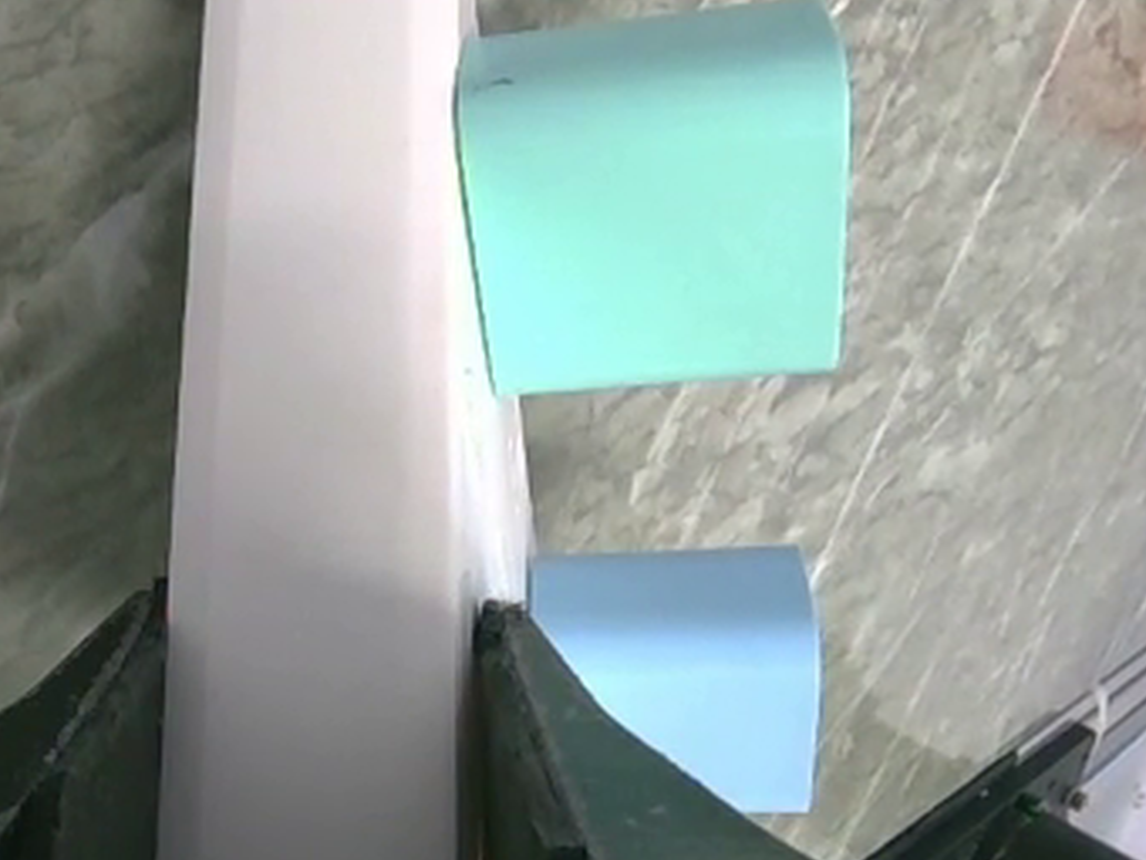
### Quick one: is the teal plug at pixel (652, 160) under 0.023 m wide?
nope

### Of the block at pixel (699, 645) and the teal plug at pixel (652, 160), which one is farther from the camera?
the block

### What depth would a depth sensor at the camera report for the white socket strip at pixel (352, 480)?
0.133 m

